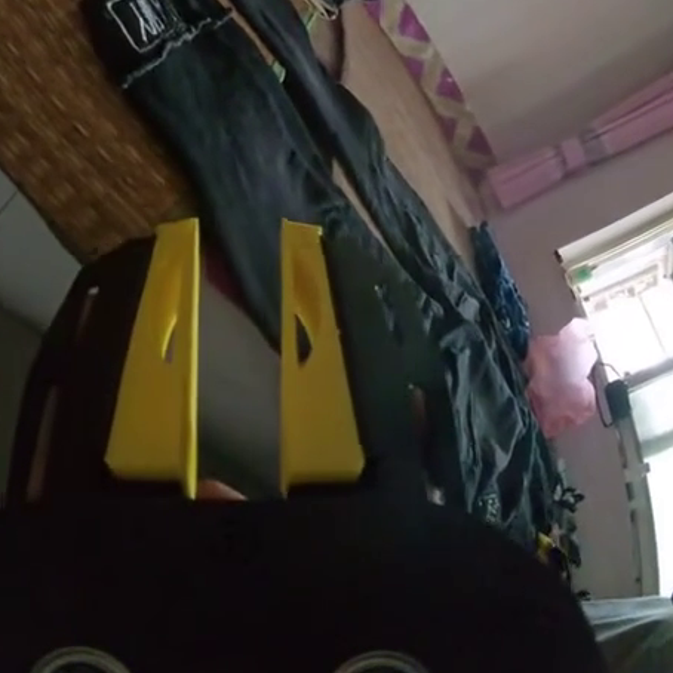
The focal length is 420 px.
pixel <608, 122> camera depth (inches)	69.5
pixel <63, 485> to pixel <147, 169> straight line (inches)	6.4
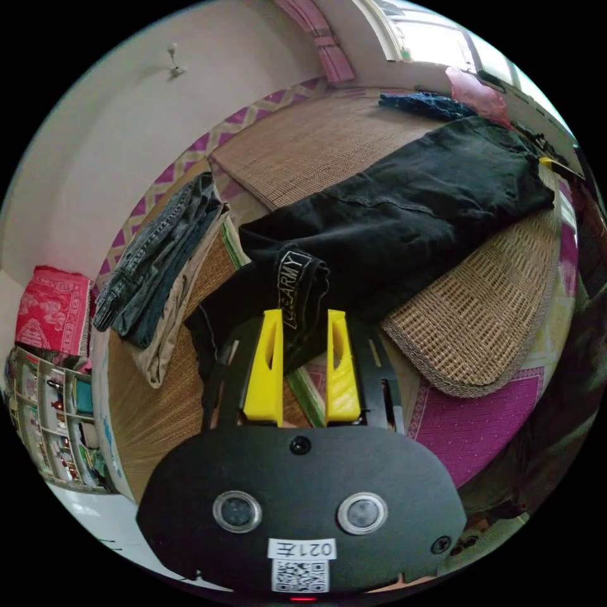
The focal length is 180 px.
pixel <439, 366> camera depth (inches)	5.3
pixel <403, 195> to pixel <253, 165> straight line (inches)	18.7
